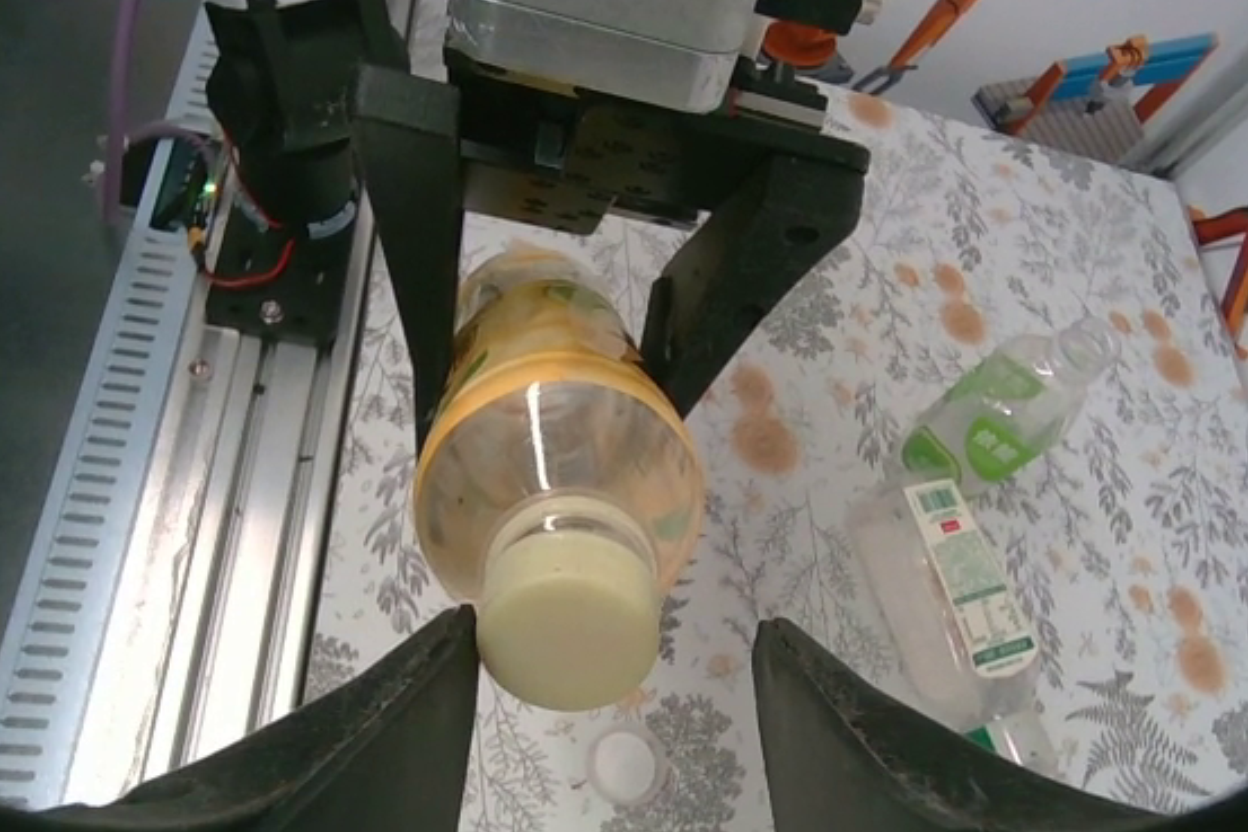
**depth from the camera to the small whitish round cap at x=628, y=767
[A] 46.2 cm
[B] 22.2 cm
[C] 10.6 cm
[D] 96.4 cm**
A

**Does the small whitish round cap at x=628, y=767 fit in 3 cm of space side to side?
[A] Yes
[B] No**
B

